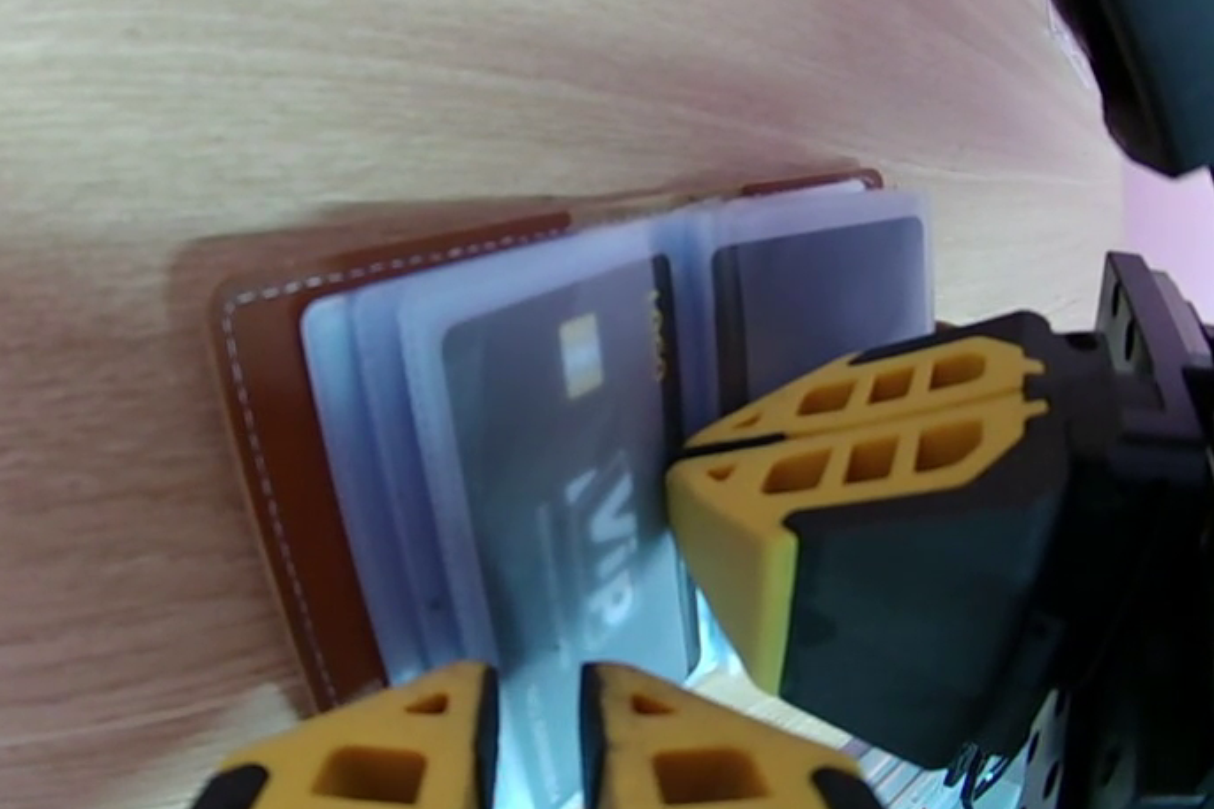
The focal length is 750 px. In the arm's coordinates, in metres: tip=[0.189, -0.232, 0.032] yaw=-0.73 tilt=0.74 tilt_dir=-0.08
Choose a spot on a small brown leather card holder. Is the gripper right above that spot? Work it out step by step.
Small brown leather card holder: pixel (257, 310)
Where the gripper would land: (498, 654)
Offset right in the image ≈ -0.028 m
Offset up in the image ≈ 0.050 m
Image right, in the arm's axes = (cos(yaw), sin(yaw)) = (cos(-0.73), sin(-0.73)) = (0.745, -0.667)
Image up, in the arm's axes = (-sin(yaw), cos(yaw)) = (0.667, 0.745)
Move = offset right × image right + offset up × image up = -0.028 × (0.745, -0.667) + 0.050 × (0.667, 0.745) = (0.012, 0.056) m
New position = tip + move = (0.189, -0.232) + (0.012, 0.056) = (0.201, -0.176) m
Distance to move = √(0.012² + 0.056²) = 0.057 m
Lined up (within 0.02 m)? 0.057 ≥ 0.02, so no
